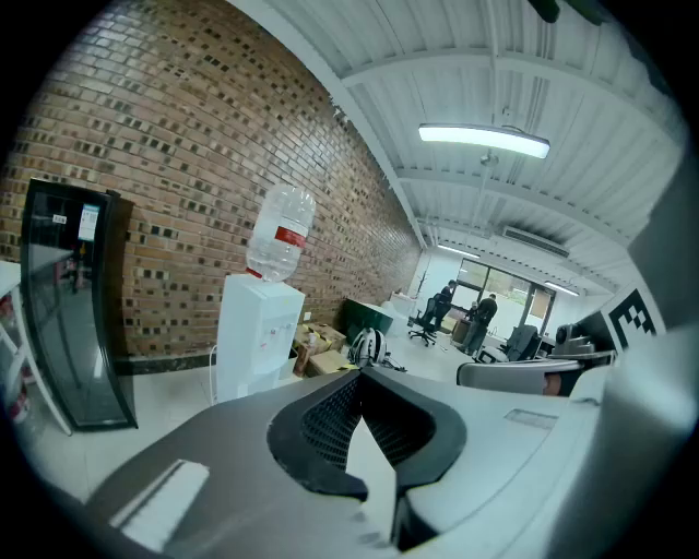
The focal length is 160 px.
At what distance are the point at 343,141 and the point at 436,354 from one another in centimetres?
356.2

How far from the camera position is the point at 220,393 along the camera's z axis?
2.239 feet

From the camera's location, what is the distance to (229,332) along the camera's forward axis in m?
0.628

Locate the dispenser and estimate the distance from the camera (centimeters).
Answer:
(257, 333), 58.0 centimeters

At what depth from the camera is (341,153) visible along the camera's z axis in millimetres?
1315

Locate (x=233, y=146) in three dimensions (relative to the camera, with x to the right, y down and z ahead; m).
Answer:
(-0.689, -0.784, 0.670)

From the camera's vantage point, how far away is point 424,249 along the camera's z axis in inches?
196.83

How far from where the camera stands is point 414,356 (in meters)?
2.465

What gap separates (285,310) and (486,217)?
369.6 centimetres

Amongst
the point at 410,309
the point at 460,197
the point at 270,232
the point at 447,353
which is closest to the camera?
the point at 270,232

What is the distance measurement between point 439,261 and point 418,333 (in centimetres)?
259.6

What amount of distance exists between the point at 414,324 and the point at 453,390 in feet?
14.590

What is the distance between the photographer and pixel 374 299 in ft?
9.964

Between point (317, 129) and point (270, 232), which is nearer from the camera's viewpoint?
point (270, 232)

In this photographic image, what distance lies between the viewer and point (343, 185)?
1.494 metres

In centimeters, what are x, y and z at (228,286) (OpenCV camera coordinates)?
(-54.4, 2.2, 63.0)

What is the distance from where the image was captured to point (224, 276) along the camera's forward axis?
36.33 inches

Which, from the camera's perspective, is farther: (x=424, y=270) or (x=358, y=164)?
(x=424, y=270)
